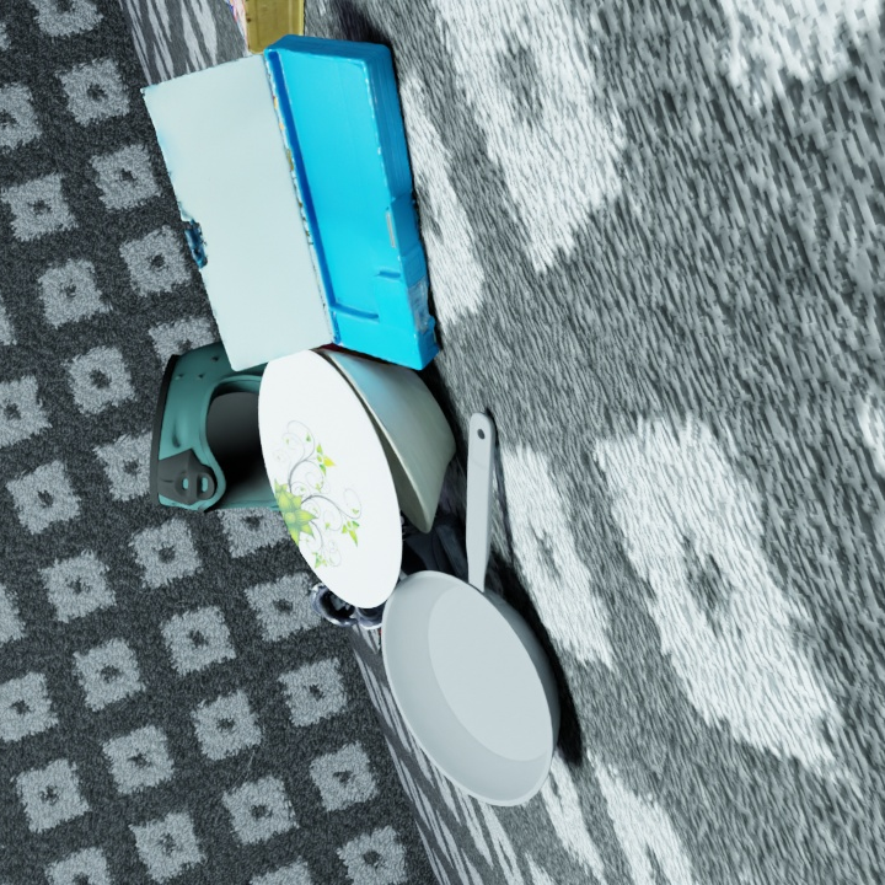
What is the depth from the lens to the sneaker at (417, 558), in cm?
108.5
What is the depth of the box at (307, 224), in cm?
81.1
